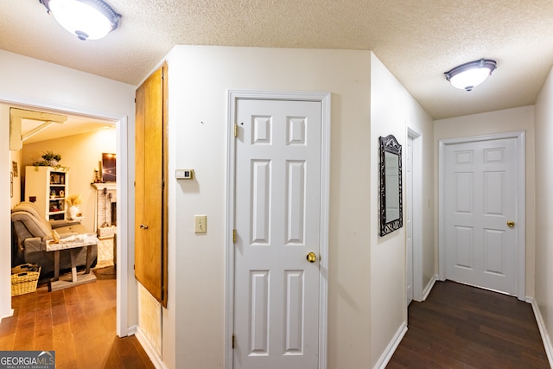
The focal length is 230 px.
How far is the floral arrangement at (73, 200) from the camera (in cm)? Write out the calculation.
Edge pixels: (65, 200), (81, 200)
Actual span ~ 37.4 cm
Apparent span = 81 - 65 = 16 px
Depth = focal length * actual span / apparent span = 230 * 37.4 / 16 = 537.6 cm
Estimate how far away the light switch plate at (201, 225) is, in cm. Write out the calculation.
Edge pixels: (200, 214), (200, 234)
Actual span ~ 13.3 cm
Apparent span = 234 - 214 = 20 px
Depth = focal length * actual span / apparent span = 230 * 13.3 / 20 = 152.9 cm
